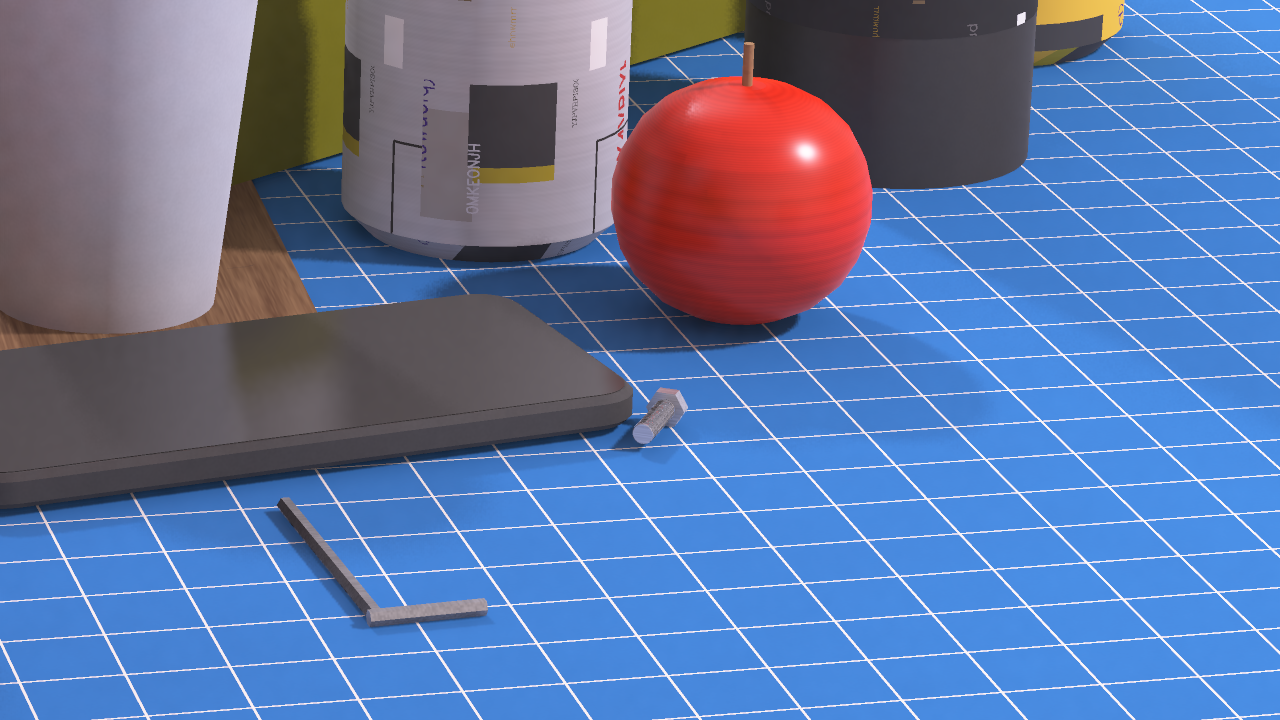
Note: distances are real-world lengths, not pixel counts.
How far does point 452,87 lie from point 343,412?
138 millimetres

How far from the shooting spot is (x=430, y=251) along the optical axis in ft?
4.39

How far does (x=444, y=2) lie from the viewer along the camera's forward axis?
1311 mm

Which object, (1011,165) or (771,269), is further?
(1011,165)

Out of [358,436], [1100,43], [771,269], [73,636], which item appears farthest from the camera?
[1100,43]

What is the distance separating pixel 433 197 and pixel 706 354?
0.09 m

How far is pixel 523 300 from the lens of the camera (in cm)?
131.1

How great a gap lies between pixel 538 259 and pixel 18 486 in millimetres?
215

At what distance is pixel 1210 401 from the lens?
1.26m

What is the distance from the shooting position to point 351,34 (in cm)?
133.7

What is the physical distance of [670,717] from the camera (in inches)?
42.35

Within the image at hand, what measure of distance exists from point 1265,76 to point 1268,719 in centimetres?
45.9

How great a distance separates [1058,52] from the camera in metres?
1.51

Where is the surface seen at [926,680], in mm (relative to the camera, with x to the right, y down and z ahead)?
(57, 64, 1099)

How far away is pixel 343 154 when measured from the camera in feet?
4.44

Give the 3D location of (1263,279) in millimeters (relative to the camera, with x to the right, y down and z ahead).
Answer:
(154, -20, 1349)

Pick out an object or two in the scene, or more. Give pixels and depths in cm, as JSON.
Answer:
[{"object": "hex key", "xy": [362, 595], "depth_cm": 112.1}]

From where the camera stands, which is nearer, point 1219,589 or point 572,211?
point 1219,589
